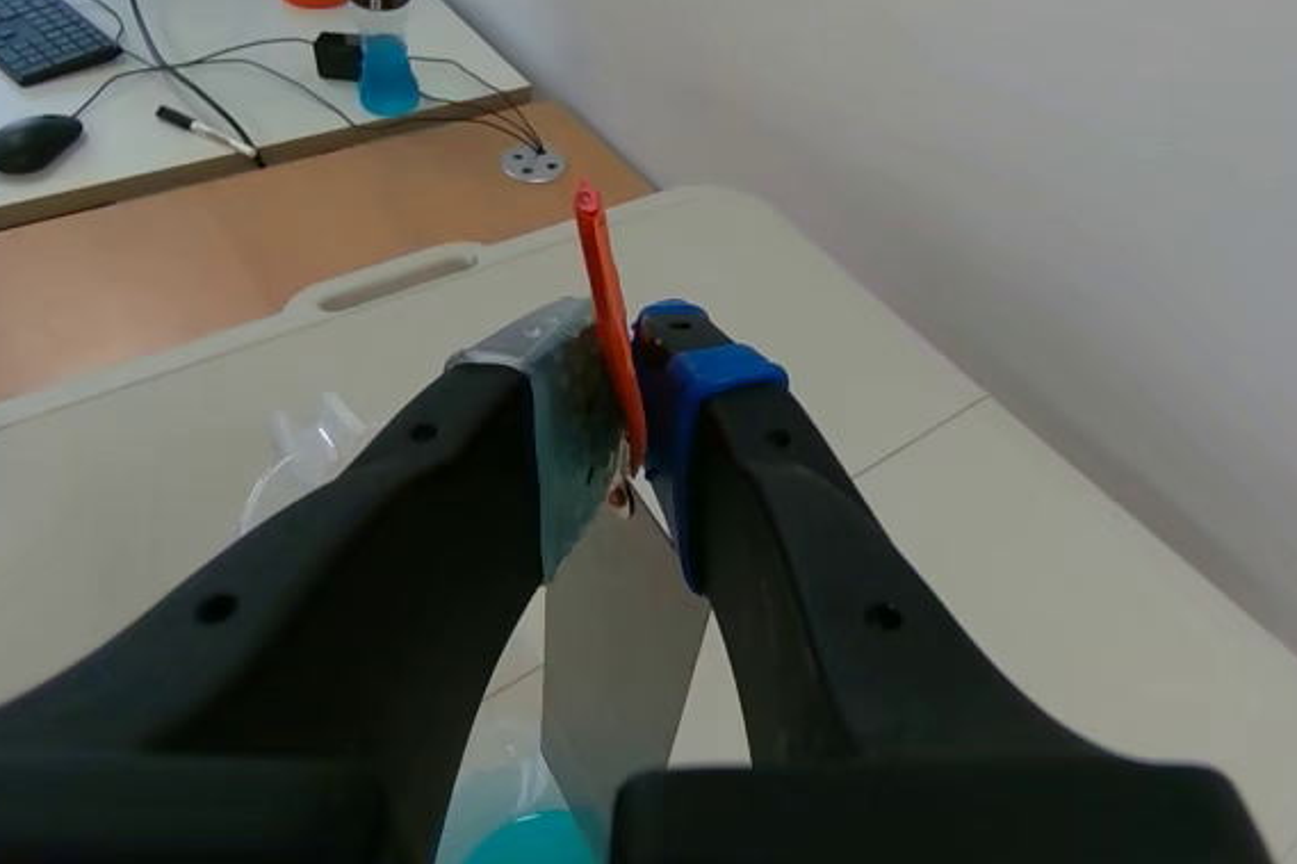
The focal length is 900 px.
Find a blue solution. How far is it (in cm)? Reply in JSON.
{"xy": [388, 80], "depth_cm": 105.2}
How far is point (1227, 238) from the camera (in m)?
0.56
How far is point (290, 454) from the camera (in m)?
0.37
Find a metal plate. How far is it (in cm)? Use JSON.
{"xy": [525, 165], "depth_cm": 104.1}
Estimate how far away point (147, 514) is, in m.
0.43
